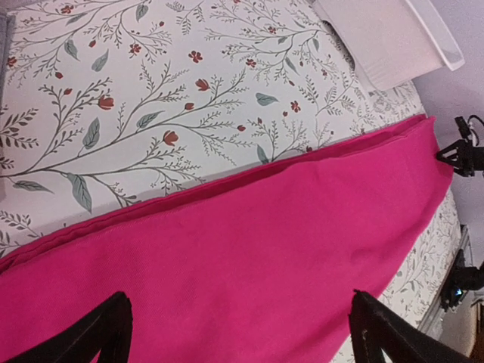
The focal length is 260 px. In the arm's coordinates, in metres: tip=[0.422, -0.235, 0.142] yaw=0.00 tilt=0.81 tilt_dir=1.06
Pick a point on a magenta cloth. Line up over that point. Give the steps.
Magenta cloth: at (239, 268)
Spot straight below the gripper: (172, 270)
Gap right in the picture: about 0.063 m
Gap up in the picture: about 0.001 m
Picture right, in the arm's axes = (cos(yaw), sin(yaw)) = (cos(0.00), sin(0.00)) = (1.000, 0.000)
Picture up, in the arm's axes = (-sin(yaw), cos(yaw)) = (0.000, 1.000)
Move = gap right * picture right + gap up * picture up = 0.063 * (1.000, 0.000) + 0.001 * (0.000, 1.000) = (0.063, 0.001) m
Goal = tip + move = (0.422, -0.235) + (0.063, 0.001) = (0.485, -0.234) m
Length of the move = sqrt(0.063^2 + 0.001^2) = 0.063 m
Lined up before moving (within 0.02 m)? 0.063 >= 0.02, so no
